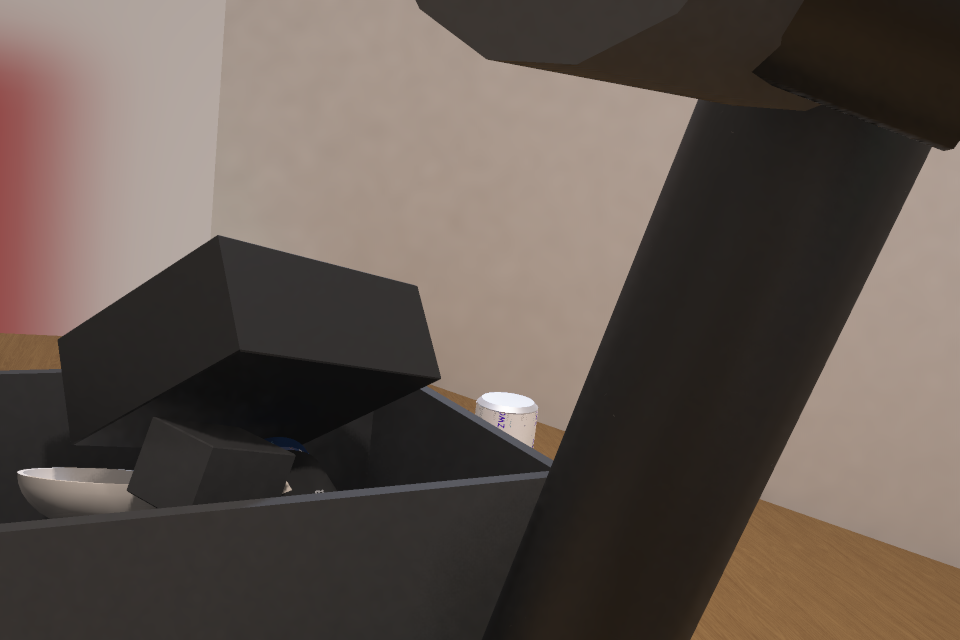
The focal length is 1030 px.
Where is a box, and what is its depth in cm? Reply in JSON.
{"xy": [206, 465], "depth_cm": 54.6}
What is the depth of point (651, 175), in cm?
401.0
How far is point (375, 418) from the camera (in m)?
0.808
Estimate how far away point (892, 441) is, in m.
3.473
